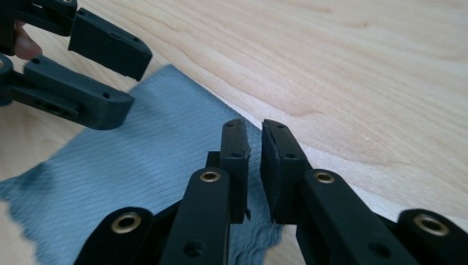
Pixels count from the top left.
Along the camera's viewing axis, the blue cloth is 149mm out.
